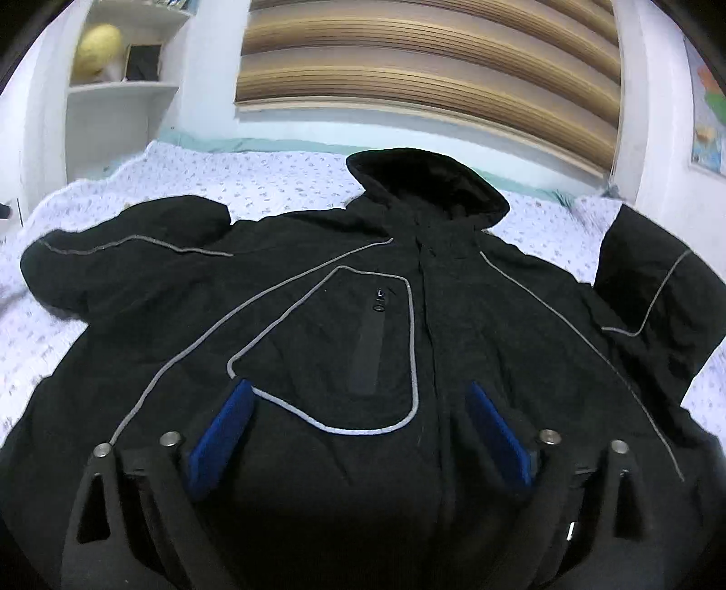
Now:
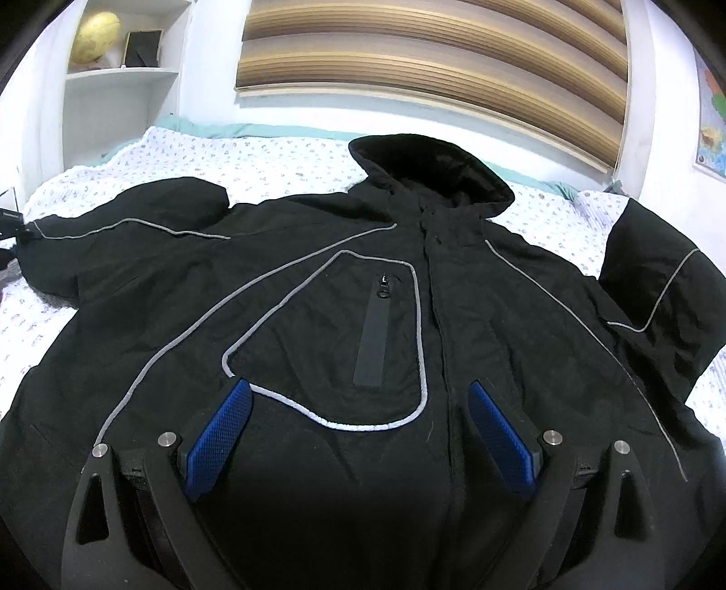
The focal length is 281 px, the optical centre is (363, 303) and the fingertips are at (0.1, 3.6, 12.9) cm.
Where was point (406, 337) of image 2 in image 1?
[400, 348]
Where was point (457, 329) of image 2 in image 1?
[449, 339]
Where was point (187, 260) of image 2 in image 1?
[191, 277]
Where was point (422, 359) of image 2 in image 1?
[414, 368]
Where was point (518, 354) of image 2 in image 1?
[509, 361]
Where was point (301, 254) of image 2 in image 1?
[300, 270]
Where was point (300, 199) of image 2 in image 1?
[299, 216]
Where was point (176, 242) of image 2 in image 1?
[180, 259]
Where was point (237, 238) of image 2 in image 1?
[239, 256]
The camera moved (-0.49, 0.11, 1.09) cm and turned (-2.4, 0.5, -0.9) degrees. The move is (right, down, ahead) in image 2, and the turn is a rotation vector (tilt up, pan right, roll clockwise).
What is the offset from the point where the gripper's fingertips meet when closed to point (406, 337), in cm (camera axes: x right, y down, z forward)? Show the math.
Same point in image 1: (400, 348)
Lens distortion: small
Corrected for the turn = (400, 348) rotated by (2.4, -0.5, 0.9) degrees = (397, 337)
Disparity in x = 397 - 406 = -9 px, too small to triangulate
Estimated depth ≈ 17.8 cm
Right of the camera = (x - centre x) · depth / focal length = (406 - 363) · 17.8 / 281 = 2.7 cm
Down from the camera = (y - centre y) · depth / focal length = (337 - 303) · 17.8 / 281 = 2.2 cm
From the fingertips = (right, down, depth) - fingertips = (2.7, 2.2, 17.8) - (0.1, 3.6, 12.9) = (2.6, -1.4, 4.9) cm
Between the fingers? no
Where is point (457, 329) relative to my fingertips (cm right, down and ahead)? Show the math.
Same point in image 1: (449, 339)
Lens distortion: small
Corrected for the turn = (449, 339) rotated by (2.4, -0.5, 0.9) degrees = (445, 328)
Disparity in x = 445 - 457 = -12 px
Pixels from centre = 445 - 363 = 82 px
Depth = (focal length · move right - pixels from centre · move ahead) / disparity = (281 · (-0.49) - 82 · 1.09) / (-12) = (-137.69 - 89.38) / (-12) = -227.07 / (-12) = 18.9 cm
Right of the camera ≈ 6.6 cm
Down from the camera ≈ 1.9 cm
From the fingertips = (right, down, depth) - fingertips = (6.6, 1.9, 18.9) - (0.1, 3.6, 12.9) = (6.5, -1.7, 6.0) cm
Between the fingers? no
